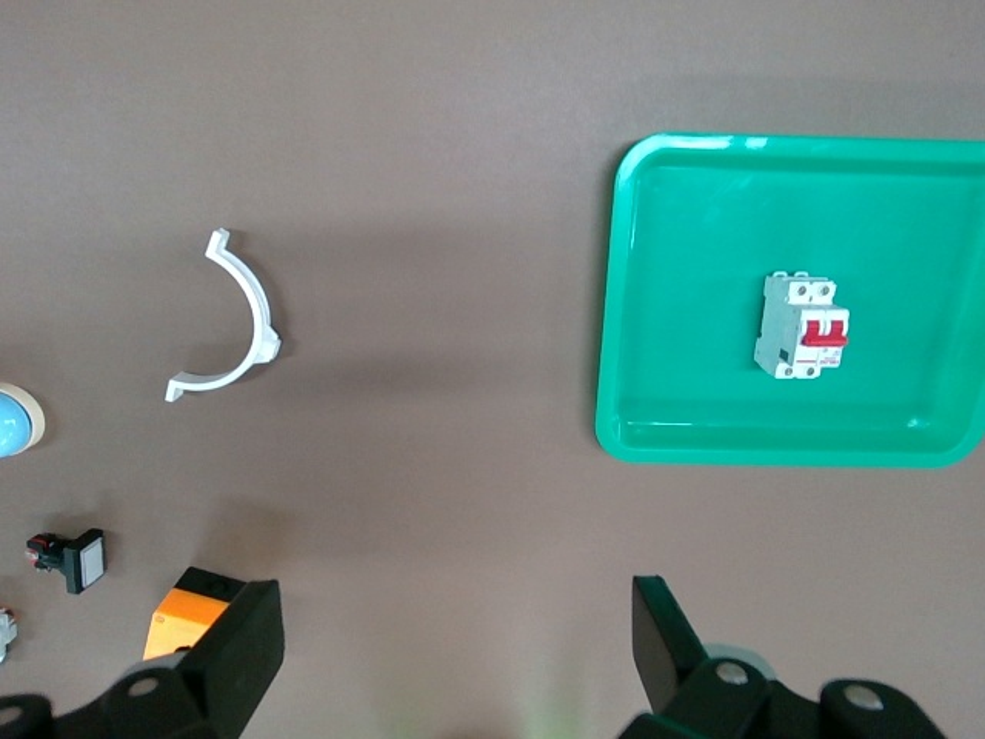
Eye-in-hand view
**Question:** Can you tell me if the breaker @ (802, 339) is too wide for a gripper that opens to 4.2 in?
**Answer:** no

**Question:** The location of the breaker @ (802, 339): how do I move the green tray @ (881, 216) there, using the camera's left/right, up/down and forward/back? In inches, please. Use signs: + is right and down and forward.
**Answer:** [-3.3, 4.0, -1.6]

